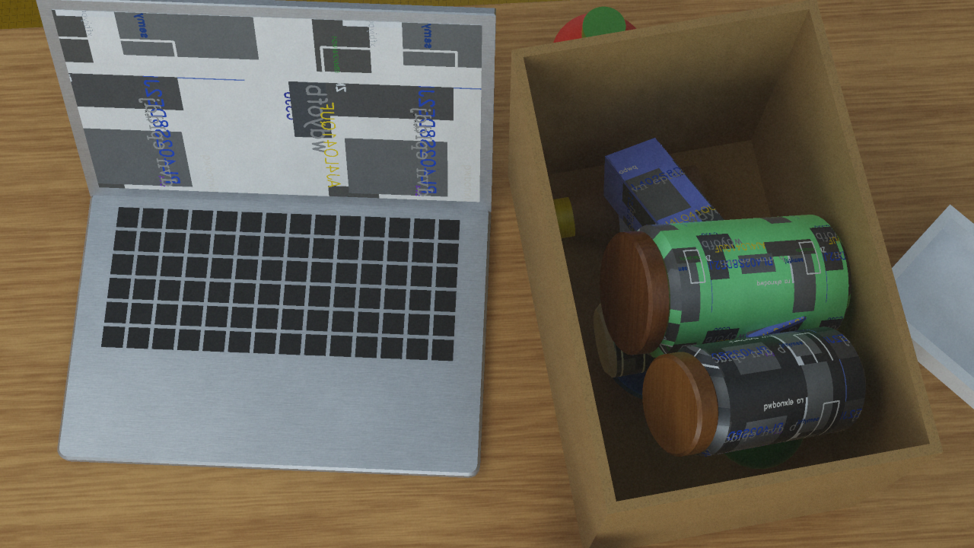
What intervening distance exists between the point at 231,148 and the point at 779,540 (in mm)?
494

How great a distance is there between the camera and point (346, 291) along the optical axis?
1086 mm

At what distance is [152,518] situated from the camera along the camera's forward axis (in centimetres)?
104.8

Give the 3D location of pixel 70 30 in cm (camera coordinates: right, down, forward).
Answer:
(-28.6, -16.7, 98.7)

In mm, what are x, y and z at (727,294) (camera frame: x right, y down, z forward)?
(149, 13, 895)

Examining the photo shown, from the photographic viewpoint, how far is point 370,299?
1.084 m

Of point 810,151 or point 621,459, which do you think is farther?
point 621,459

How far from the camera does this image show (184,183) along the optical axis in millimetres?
1096

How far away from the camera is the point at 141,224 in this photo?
1104 millimetres

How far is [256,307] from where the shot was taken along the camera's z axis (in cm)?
108.4

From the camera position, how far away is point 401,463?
41.25 inches

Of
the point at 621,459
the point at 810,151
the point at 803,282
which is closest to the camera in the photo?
the point at 803,282

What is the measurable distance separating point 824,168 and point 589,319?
225mm

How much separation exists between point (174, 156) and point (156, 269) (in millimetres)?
88

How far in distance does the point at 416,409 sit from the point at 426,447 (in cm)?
2.9

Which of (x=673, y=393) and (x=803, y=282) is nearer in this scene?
(x=673, y=393)

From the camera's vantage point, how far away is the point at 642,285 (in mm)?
890
